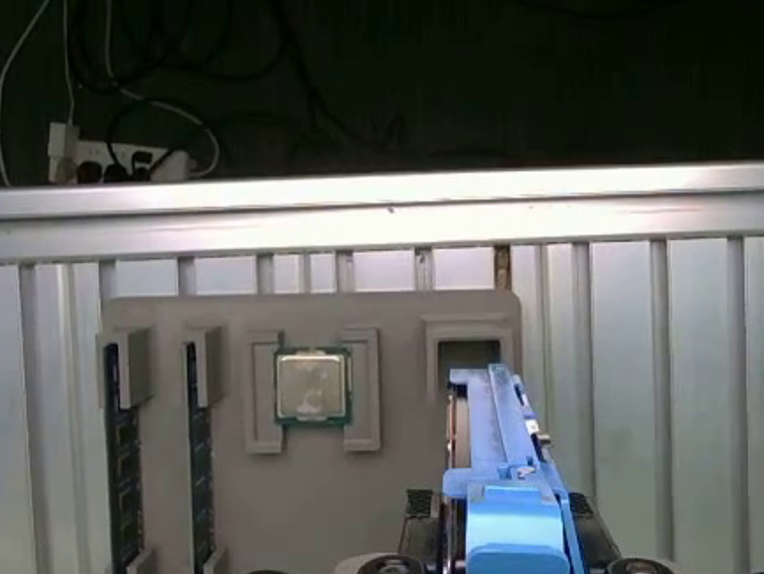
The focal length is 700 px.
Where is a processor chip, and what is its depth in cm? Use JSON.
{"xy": [313, 387], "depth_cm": 33.3}
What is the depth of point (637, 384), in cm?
35.8
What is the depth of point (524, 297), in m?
0.356
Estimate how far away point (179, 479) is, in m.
0.344
